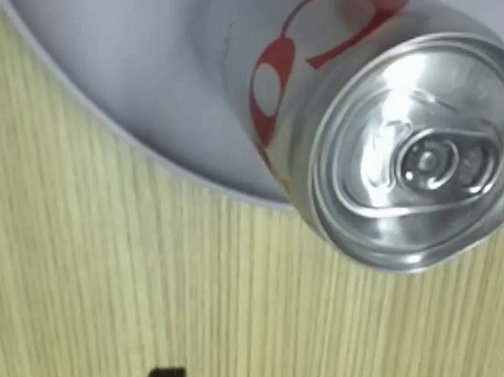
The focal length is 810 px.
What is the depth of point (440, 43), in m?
0.163
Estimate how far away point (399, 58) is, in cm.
16.0
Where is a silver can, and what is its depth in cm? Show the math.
Pixel: (383, 95)
Endpoints: (278, 182), (452, 9)
Apparent size = √((452 - 278)² + (182 - 9)²) = 245 px
Real size ≈ 5.0 cm
Distance = focal length · real size / apparent size = 810 · 5.0 / 245 = 16.5 cm
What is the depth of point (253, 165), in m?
0.270
